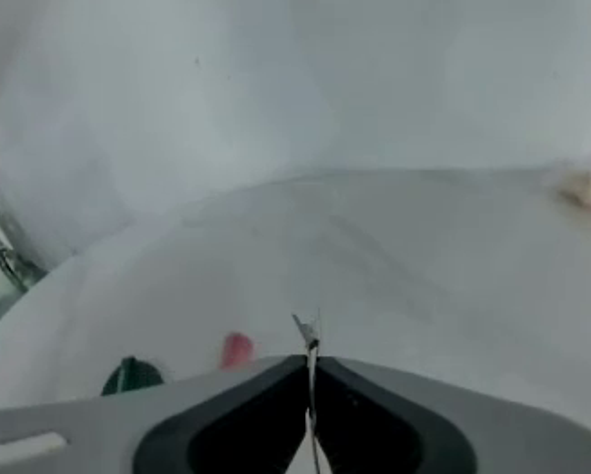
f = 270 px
**Question:** quick q: the spot at pixel (494, 85) under 0.1 m from the cam?
(A) No
(B) Yes
**Answer:** (A)

**Question:** distance from the spot at pixel (467, 216) to the spot at pixel (431, 104)?
(A) 0.964 m
(B) 0.278 m
(C) 0.518 m
(D) 0.150 m
**Answer:** (D)

**Question:** depth of the spot at pixel (431, 104)
(A) 0.144 m
(B) 0.293 m
**Answer:** (B)

**Question:** Please determine how far apart the spot at pixel (134, 377) and the spot at pixel (407, 120) are.
(A) 0.268 m
(B) 0.576 m
(C) 0.392 m
(D) 0.845 m
**Answer:** (C)

**Question:** Depth of the spot at pixel (134, 377) from the viewer?
(A) 0.085 m
(B) 0.178 m
**Answer:** (B)

**Question:** Please tell me whether the spot at pixel (467, 216) or the spot at pixel (407, 120) is farther from the camera.
(A) the spot at pixel (407, 120)
(B) the spot at pixel (467, 216)
**Answer:** (A)

**Question:** Which is nearest the camera out of the spot at pixel (539, 163) and the spot at pixel (409, 341)?
(A) the spot at pixel (409, 341)
(B) the spot at pixel (539, 163)
**Answer:** (A)

**Question:** Any idea how far the spot at pixel (494, 85) is from the spot at pixel (409, 341)?
(A) 0.074 m
(B) 0.150 m
(C) 0.303 m
(D) 0.037 m
**Answer:** (C)

